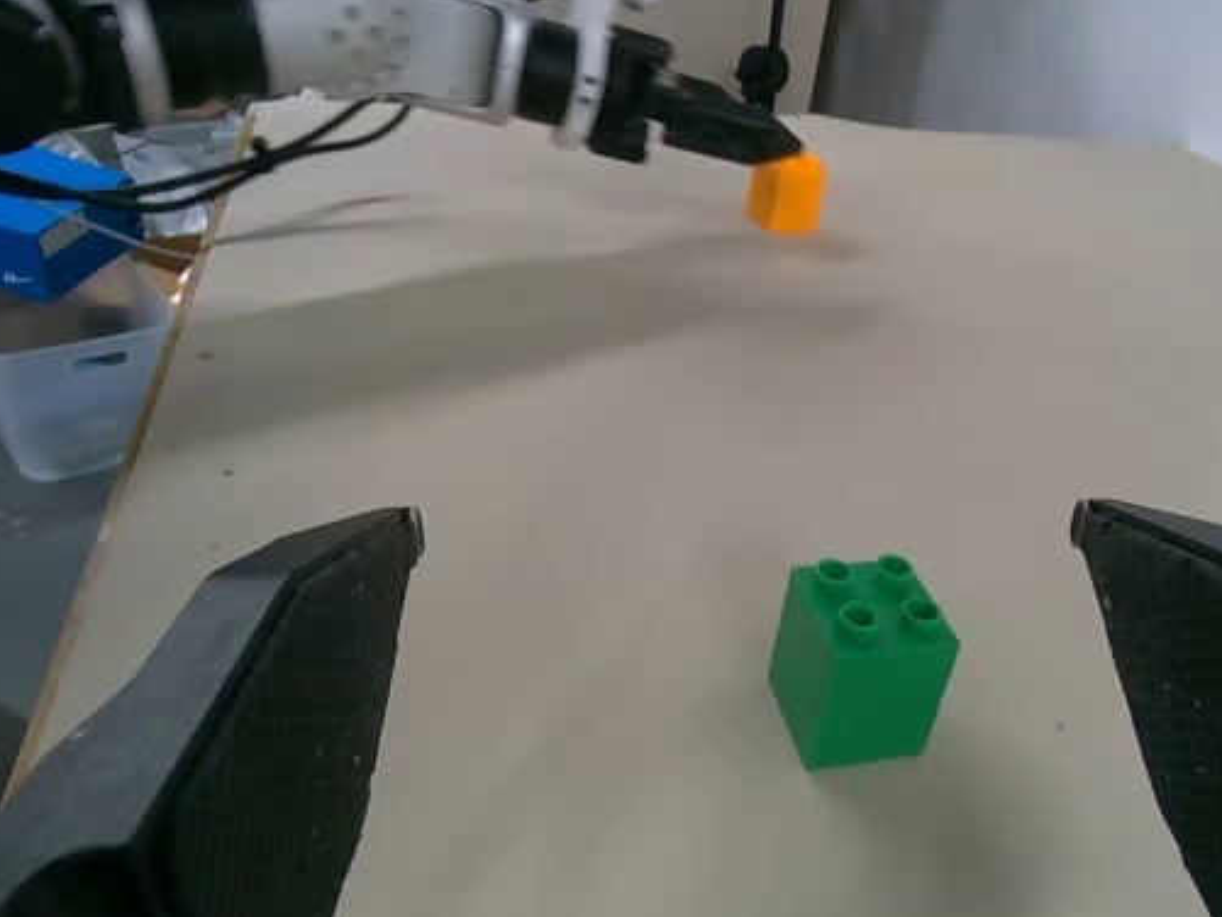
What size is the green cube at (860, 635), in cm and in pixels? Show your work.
Real size ≈ 4.8 cm
Edges: (855, 562), (871, 761)
Size in pixels = sqrt((871 - 855)^2 + (761 - 562)^2) = 200 px
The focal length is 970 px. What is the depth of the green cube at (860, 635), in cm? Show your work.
Depth = focal length * real size / size in pixels = 970 * 4.8 / 200 = 23.3 cm
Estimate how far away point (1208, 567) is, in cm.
7.9
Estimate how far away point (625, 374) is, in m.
0.38
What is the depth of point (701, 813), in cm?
21.4
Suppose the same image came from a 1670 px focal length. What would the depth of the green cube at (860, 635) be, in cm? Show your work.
Depth = focal length * real size / size in pixels = 1670 * 4.8 / 200 = 40.1 cm
